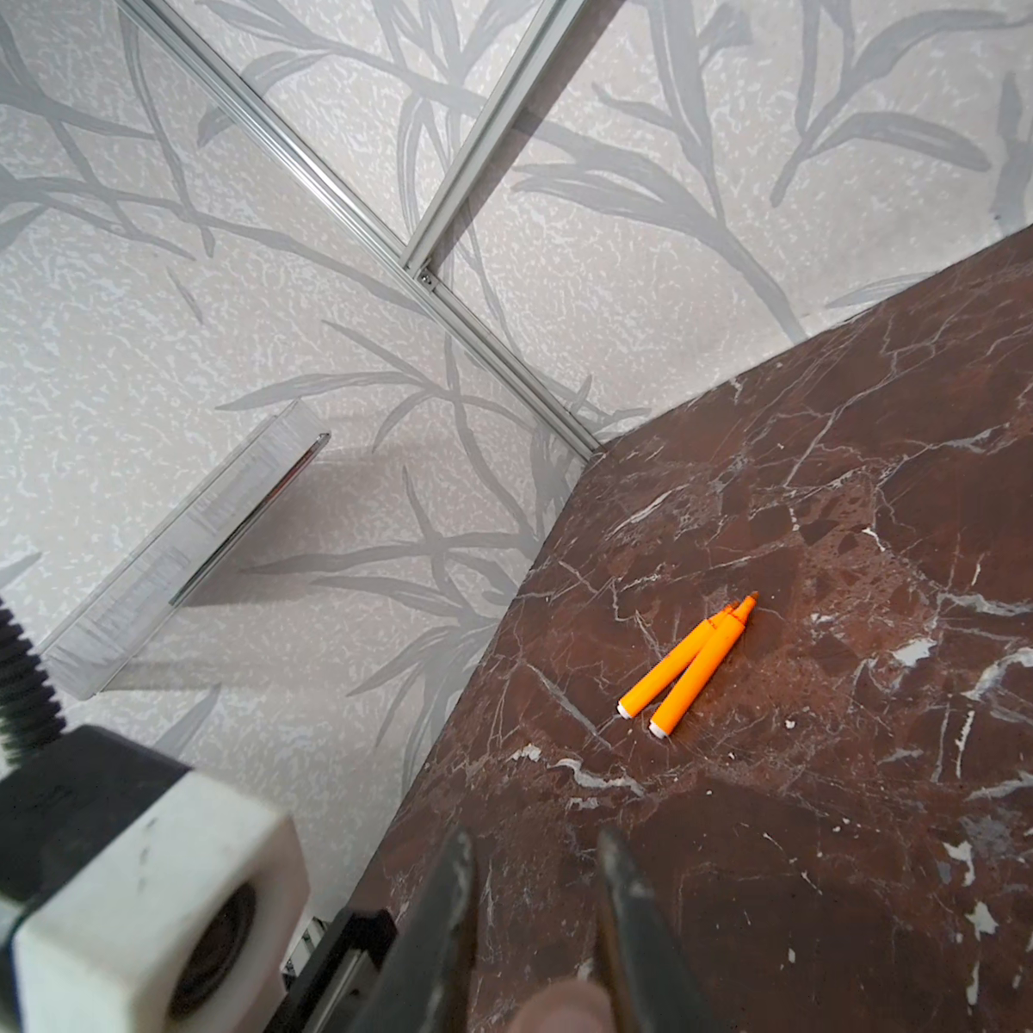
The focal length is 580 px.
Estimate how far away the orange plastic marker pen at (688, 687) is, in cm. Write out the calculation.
Actual span ≈ 10.6 cm
Endpoints: (659, 737), (738, 606)
Apparent span = sqrt((738 - 659)^2 + (737 - 606)^2) = 153 px
Distance from the camera = focal length * actual span / apparent span = 580 * 10.6 / 153 = 40.2 cm
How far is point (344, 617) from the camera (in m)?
0.764
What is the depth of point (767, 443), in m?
0.559
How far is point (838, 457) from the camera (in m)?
0.466
